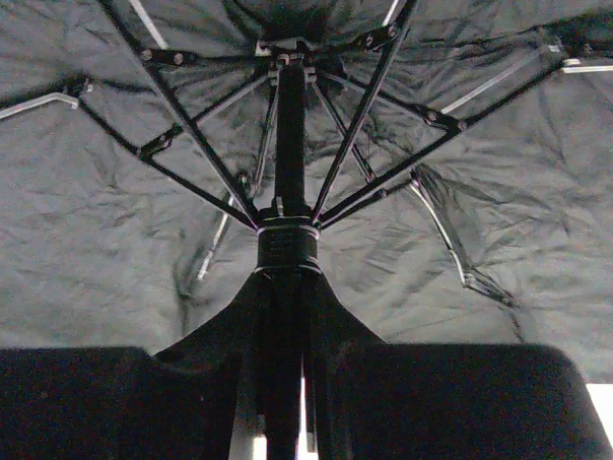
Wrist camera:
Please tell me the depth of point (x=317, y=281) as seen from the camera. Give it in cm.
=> I'd estimate 12.8 cm.
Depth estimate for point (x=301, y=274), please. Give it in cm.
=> Close to 13.7 cm.
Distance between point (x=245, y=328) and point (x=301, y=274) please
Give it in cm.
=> Close to 4.9 cm.
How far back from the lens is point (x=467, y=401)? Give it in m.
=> 0.031 m or so.
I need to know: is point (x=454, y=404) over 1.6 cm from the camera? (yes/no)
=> Yes
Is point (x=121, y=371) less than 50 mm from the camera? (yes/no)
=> Yes
